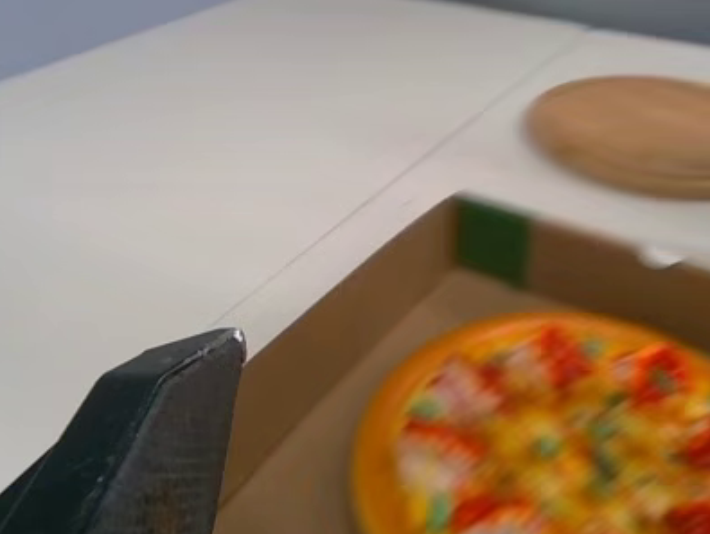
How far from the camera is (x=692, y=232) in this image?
40.9 cm

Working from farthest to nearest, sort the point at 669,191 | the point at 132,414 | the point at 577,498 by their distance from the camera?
the point at 669,191 > the point at 577,498 > the point at 132,414

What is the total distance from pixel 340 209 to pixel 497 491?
244mm

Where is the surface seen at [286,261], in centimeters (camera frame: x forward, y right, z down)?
(40.7, -3.7, -0.3)

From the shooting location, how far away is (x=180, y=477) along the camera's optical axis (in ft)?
0.257

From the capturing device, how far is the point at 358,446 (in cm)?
27.0

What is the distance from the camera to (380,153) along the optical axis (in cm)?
51.4

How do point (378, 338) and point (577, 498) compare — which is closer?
point (577, 498)

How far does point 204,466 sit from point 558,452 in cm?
20.0

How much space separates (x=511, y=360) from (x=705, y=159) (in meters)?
0.265

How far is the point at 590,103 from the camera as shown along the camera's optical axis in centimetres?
54.9

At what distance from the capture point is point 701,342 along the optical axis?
12.69 inches

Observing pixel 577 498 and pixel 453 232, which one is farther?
pixel 453 232

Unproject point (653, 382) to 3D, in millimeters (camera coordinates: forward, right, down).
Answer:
(281, 122, 47)

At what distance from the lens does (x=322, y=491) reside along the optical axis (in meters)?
0.274

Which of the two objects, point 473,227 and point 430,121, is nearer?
point 473,227

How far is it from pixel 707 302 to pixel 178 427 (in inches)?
11.58

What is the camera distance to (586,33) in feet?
2.362

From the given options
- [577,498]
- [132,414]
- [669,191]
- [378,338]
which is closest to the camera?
[132,414]

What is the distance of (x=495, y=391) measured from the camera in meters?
0.284

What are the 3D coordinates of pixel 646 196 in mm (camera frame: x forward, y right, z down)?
(446, 188, -45)

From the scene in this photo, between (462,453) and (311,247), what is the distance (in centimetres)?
18.9

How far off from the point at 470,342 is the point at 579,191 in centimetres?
19.3
